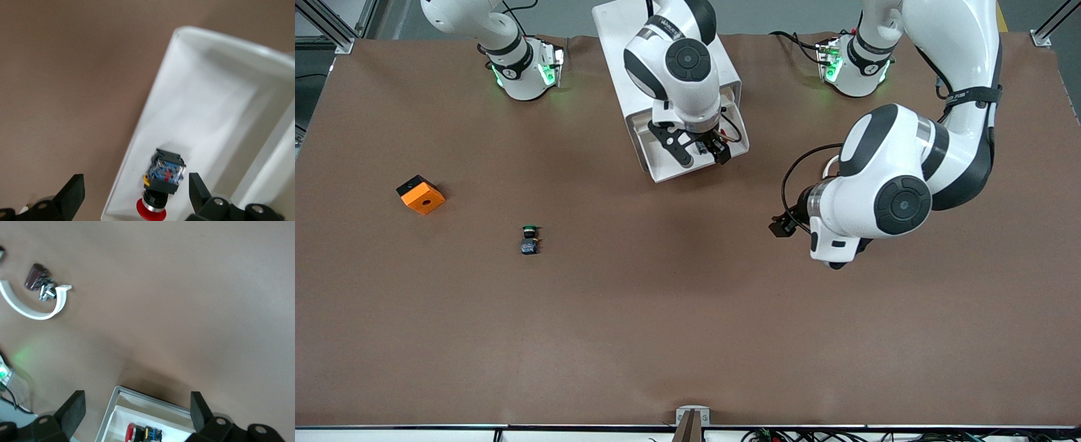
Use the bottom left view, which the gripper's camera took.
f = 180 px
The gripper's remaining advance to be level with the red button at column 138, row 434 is 32.6 cm.
